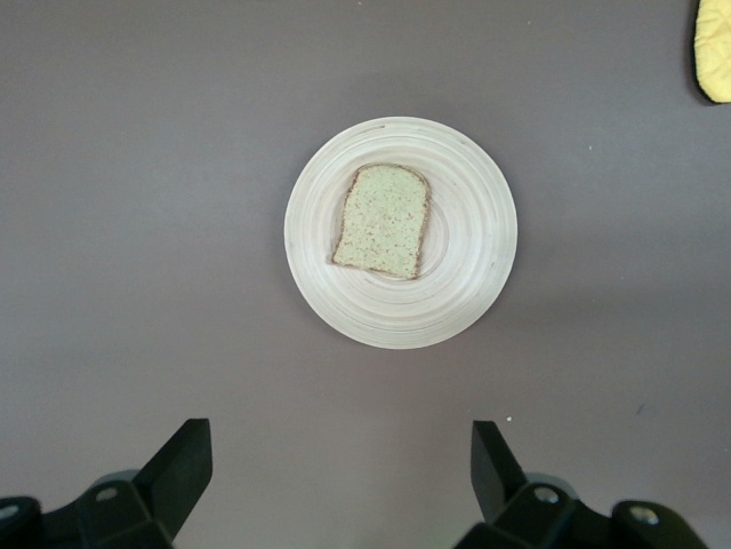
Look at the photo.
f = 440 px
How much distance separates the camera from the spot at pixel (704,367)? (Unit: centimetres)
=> approximately 62 centimetres
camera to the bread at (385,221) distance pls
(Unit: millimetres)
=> approximately 586 millimetres
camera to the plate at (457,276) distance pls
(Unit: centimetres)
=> approximately 60 centimetres
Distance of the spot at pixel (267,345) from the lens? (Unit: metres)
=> approximately 0.65 metres
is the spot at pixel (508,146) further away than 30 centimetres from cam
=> yes
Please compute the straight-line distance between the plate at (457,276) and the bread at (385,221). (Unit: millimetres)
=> approximately 123 millimetres
